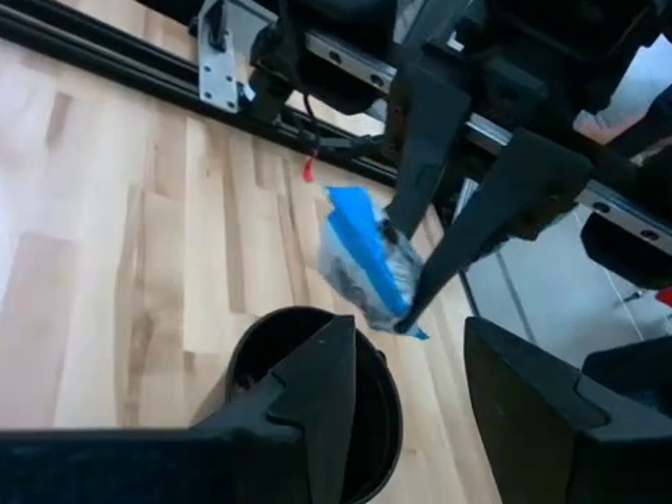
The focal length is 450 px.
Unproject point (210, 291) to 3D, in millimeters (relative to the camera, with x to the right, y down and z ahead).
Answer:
(-123, 40, 458)

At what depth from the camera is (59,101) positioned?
1.580 feet

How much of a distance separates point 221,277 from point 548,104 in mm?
380

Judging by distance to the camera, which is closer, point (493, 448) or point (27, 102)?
point (493, 448)

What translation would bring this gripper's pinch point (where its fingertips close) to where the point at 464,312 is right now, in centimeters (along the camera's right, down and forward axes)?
(18.3, 7.5, 58.9)

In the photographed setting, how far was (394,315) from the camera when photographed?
0.134 meters

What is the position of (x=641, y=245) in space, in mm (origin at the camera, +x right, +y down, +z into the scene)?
(125, -3, 175)

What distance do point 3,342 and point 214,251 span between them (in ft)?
0.649

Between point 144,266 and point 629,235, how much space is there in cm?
39.2

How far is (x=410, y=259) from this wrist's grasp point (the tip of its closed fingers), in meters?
0.040

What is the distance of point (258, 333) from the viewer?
1.097 ft

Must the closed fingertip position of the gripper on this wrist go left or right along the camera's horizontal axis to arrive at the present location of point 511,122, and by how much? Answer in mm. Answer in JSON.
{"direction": "right", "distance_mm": 46}

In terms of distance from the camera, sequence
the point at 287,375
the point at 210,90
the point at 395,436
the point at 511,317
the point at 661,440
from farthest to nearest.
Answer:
1. the point at 511,317
2. the point at 210,90
3. the point at 395,436
4. the point at 287,375
5. the point at 661,440

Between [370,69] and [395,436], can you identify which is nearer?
[370,69]

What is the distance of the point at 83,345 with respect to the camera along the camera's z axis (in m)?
0.365

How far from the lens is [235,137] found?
60.9 cm

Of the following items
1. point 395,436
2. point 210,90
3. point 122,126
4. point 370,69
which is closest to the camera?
point 370,69

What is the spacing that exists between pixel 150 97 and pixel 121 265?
0.244 metres

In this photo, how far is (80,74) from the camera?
1.694ft

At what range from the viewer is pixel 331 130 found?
725 millimetres

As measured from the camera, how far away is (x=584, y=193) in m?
0.160

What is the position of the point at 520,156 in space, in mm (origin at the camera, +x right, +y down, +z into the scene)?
(61, -32, 146)

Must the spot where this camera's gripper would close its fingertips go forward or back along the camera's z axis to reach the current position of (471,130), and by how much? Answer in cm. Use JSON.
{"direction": "forward", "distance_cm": 6.0}

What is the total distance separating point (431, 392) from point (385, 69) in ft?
1.515

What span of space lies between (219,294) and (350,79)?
30.7 centimetres

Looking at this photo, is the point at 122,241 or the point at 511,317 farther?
the point at 511,317

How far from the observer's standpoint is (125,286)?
16.20 inches
